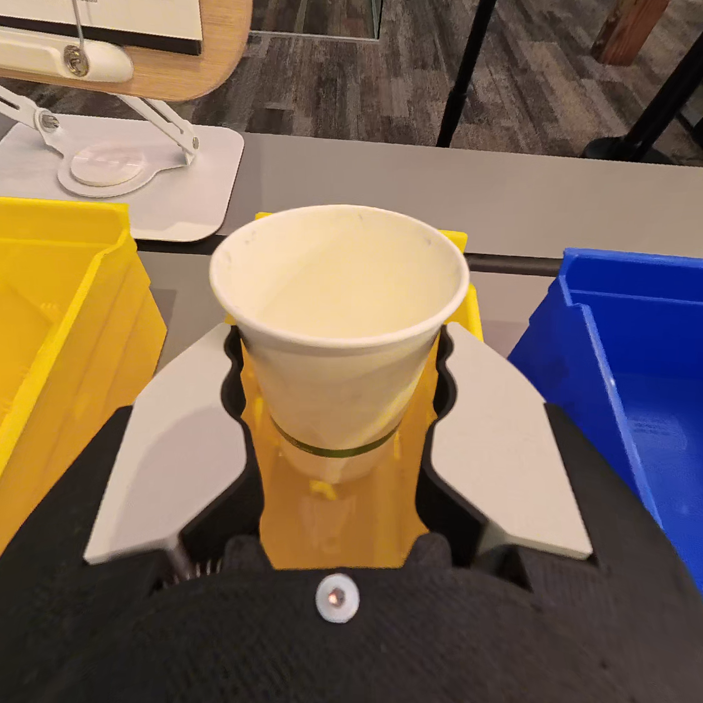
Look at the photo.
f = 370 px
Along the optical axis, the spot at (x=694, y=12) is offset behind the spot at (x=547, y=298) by 2.506 meters.
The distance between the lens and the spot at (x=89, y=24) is 0.168 meters.
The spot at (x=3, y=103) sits 0.292 meters from the camera.
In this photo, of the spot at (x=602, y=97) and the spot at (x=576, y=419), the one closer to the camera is the spot at (x=576, y=419).
